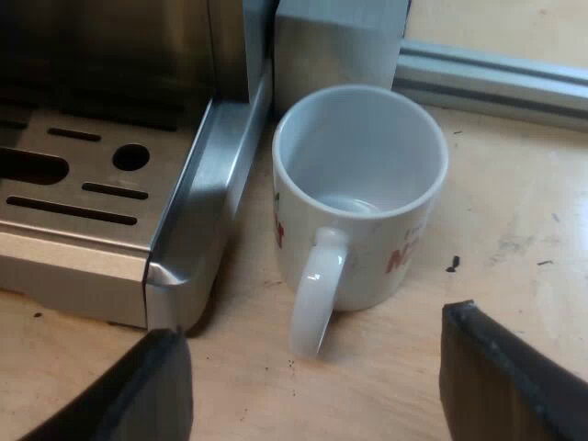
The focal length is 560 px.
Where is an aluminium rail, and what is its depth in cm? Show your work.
Location: (496, 78)
Edges: (489, 114), (499, 56)
Span in pixels = √((499 - 489)² + (114 - 56)²) = 59 px
True span ≈ 4.0 cm
Depth = focal length × true span / span in pixels = 560 × 4.0 / 59 = 38.0 cm
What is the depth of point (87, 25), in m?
0.306
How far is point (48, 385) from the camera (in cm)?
29.1
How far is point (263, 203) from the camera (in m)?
0.361
